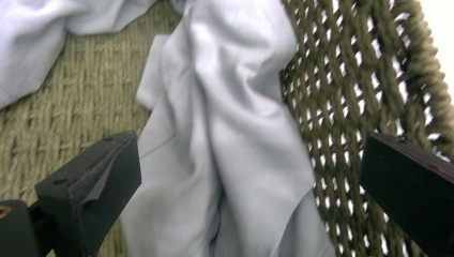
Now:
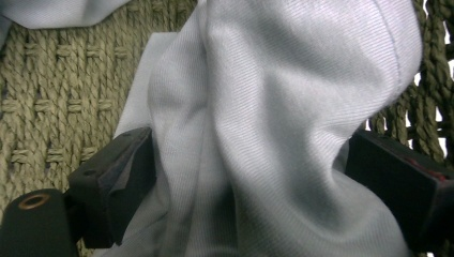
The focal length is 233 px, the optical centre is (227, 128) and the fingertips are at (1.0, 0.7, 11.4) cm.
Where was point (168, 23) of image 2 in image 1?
[164, 29]
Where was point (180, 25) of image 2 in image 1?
[172, 30]
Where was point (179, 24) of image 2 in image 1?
[171, 30]
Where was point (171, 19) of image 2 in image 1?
[166, 27]
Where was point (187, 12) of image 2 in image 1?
[176, 22]
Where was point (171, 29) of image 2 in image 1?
[166, 33]
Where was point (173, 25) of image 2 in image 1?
[167, 30]
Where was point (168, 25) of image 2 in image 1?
[164, 31]
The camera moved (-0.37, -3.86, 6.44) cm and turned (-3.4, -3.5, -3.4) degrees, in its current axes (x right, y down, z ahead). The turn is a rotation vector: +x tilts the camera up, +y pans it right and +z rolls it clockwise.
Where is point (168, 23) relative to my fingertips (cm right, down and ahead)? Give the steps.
Match in image 1: (164, 29)
Lens distortion: small
Without the rotation = (164, 29) rotated by (3.4, 3.5, 3.4) degrees = (184, 11)
Disparity in x = 184 − 168 = 16 px
Pixels from centre = 184 − 227 = -43 px
Depth = (focal length × move right − pixels from centre × move ahead) / disparity = (233 × (-0.37) − (-43) × 6.44) / 16 = (-86.21 − (-276.92)) / 16 = 190.71 / 16 = 11.9 cm
Right of the camera = (x − centre x) × depth / focal length = (168 − 227) × 11.9 / 233 = -3.0 cm
Down from the camera = (y − centre y) × depth / focal length = (23 − 128) × 11.9 / 233 = -5.4 cm
Offset = (right, down, depth) − fingertips = (-3.0, -5.4, 11.9) − (1.0, 0.7, 11.4) = (-4.0, -6.1, 0.5) cm
Between the fingers? no
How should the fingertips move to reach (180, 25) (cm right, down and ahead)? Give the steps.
Match in image 1: (172, 30)
Lens distortion: small
Without the rotation = (172, 30) rotated by (3.4, 3.5, 3.4) degrees = (192, 12)
Disparity in y = 12 − 25 = -13 px
Pixels from centre = 12 − 128 = -116 px
Depth = (focal length × move down − pixels from centre × move ahead) / disparity = (233 × (-3.86) − (-116) × 6.44) / (-13) = (-899.38 − (-747.04)) / (-13) = -152.34 / (-13) = 11.7 cm
Right of the camera = (x − centre x) × depth / focal length = (180 − 227) × 11.7 / 233 = -2.4 cm
Down from the camera = (y − centre y) × depth / focal length = (25 − 128) × 11.7 / 233 = -5.2 cm
Offset = (right, down, depth) − fingertips = (-2.4, -5.2, 11.7) − (1.0, 0.7, 11.4) = (-3.4, -5.9, 0.3) cm
Between the fingers? no
